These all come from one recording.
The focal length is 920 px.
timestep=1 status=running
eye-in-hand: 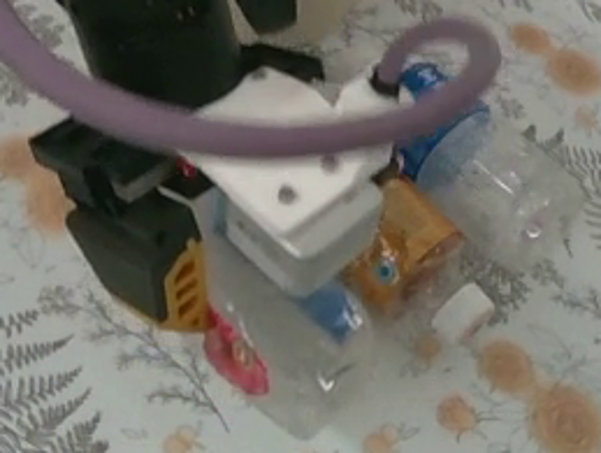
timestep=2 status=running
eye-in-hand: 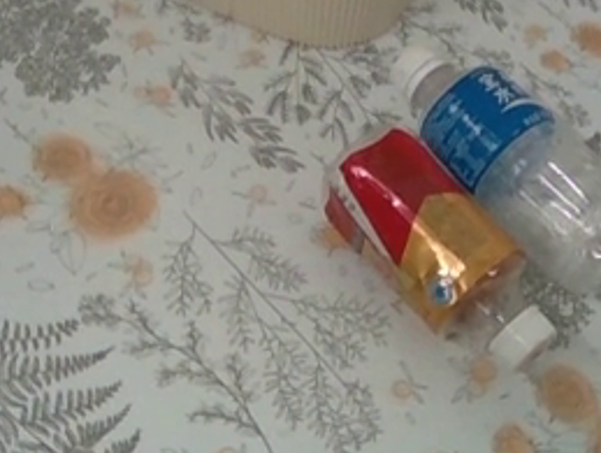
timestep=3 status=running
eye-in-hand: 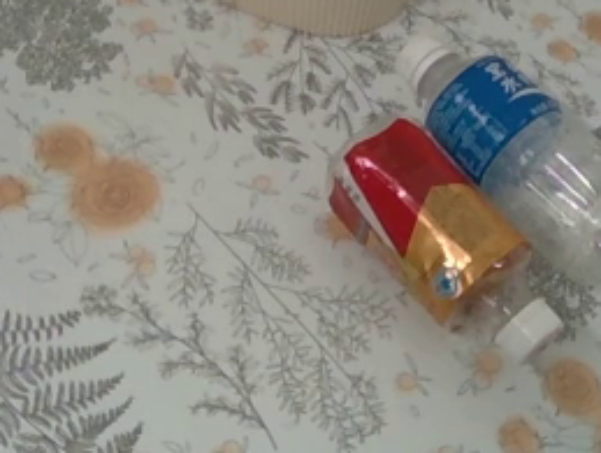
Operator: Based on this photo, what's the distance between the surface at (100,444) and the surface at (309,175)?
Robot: 17.5 cm
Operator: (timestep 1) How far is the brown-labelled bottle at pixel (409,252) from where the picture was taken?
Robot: 45.6 cm
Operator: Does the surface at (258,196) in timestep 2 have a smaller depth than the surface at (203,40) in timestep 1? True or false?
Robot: false
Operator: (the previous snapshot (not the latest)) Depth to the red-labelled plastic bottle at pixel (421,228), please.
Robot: 43.6 cm
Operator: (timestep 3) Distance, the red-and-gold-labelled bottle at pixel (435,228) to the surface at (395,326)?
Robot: 6.2 cm
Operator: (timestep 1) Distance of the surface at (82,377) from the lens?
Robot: 46.7 cm
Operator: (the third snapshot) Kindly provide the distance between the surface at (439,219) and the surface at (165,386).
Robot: 14.9 cm
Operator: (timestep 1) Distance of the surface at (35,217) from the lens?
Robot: 51.4 cm
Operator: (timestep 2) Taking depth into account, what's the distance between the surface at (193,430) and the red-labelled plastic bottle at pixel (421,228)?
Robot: 14.0 cm
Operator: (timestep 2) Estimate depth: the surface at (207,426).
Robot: 44.1 cm
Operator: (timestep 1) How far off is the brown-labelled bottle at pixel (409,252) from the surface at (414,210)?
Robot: 2.4 cm
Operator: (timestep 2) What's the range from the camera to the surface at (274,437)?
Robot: 44.0 cm
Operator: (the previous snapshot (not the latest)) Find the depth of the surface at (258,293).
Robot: 47.8 cm
